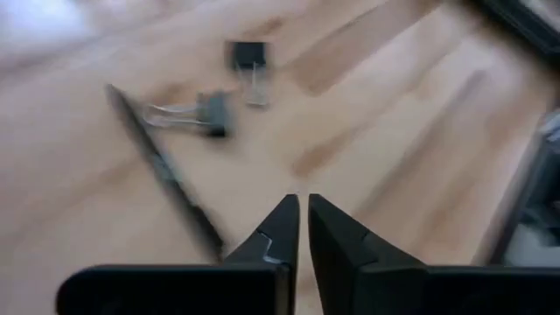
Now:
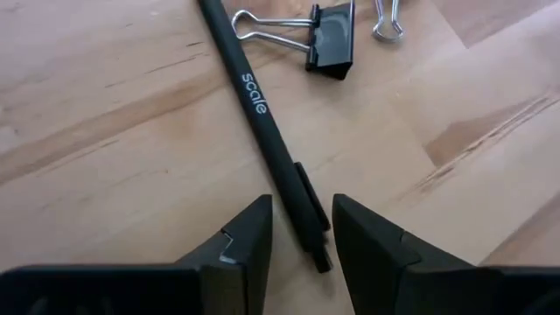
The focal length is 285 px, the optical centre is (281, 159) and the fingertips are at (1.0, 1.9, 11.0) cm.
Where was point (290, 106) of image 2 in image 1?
[196, 161]
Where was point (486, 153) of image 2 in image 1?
[336, 161]
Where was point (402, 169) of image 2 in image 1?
[277, 185]
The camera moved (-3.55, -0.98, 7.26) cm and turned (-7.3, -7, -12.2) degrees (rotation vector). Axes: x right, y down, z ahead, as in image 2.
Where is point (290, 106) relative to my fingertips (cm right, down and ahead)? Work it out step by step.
Match in image 1: (196, 161)
Lens distortion: small
With the camera's turn undone = (196, 161) rotated by (7.3, 7, 12.2) degrees = (237, 111)
Shift in x = 237 - 290 = -53 px
Pixels from centre = 237 - 281 = -44 px
Depth = (focal length · move right - pixels from centre · move ahead) / shift = (285 · (-3.55) - (-44) · 7.26) / (-53) = (-1011.75 - (-319.44)) / (-53) = -692.31 / (-53) = 13.1 cm
Right of the camera = (x - centre x) · depth / focal length = (290 - 281) · 13.1 / 285 = 0.4 cm
Down from the camera = (y - centre y) · depth / focal length = (106 - 159) · 13.1 / 285 = -2.4 cm
From the fingertips = (right, down, depth) - fingertips = (0.4, -2.4, 13.1) - (1.0, 1.9, 11.0) = (-0.6, -4.3, 2.1) cm
Between the fingers? no
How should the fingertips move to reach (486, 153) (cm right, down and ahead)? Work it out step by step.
Match in image 1: (336, 161)
Lens distortion: small
With the camera's turn undone = (336, 161) rotated by (7.3, 7, 12.2) degrees = (375, 140)
Shift in x = 375 - 486 = -111 px
Pixels from centre = 375 - 281 = 94 px
Depth = (focal length · move right - pixels from centre · move ahead) / shift = (285 · (-3.55) - 94 · 7.26) / (-111) = (-1011.75 - 682.44) / (-111) = -1694.19 / (-111) = 15.3 cm
Right of the camera ≈ 11.2 cm
Down from the camera ≈ -0.3 cm
From the fingertips = (right, down, depth) - fingertips = (11.2, -0.3, 15.3) - (1.0, 1.9, 11.0) = (10.2, -2.2, 4.3) cm
Between the fingers? no
